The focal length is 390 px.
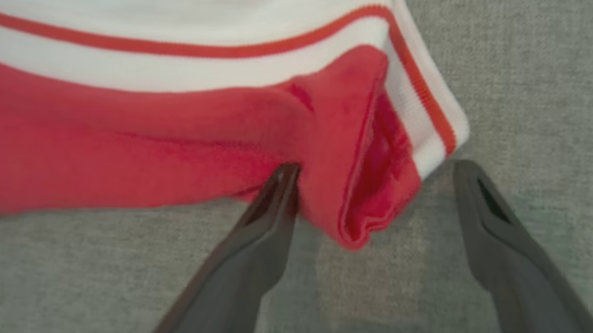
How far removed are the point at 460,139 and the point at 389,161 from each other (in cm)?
1.9

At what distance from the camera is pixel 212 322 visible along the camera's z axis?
67 mm

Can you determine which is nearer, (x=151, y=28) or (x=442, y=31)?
(x=442, y=31)

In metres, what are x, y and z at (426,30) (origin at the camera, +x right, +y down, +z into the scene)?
(0.036, -0.038, 0.101)

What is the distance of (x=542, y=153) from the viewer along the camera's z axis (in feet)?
0.291

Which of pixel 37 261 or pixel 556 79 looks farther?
pixel 37 261

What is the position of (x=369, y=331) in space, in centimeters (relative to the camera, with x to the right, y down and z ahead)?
(1.8, 4.1, 9.7)

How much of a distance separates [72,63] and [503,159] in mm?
127

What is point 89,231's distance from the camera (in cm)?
12.2

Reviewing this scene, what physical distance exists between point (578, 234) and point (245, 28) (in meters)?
0.104

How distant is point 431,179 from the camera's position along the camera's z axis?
96 mm

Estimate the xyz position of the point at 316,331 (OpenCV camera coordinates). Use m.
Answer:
(0.005, 0.041, 0.101)

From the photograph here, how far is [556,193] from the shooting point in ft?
0.285

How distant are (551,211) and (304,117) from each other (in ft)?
0.216

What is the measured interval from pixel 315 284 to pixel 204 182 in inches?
1.62

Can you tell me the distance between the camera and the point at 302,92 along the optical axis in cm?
10.3

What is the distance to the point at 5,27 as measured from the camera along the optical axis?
0.130 m

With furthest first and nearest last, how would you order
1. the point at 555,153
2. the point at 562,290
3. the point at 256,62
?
the point at 256,62
the point at 555,153
the point at 562,290

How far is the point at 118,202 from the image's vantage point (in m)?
0.120

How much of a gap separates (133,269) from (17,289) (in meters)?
0.039

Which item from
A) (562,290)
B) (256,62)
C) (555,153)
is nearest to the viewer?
(562,290)

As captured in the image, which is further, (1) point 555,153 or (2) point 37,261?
(2) point 37,261

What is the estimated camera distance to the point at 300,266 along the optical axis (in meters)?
0.103
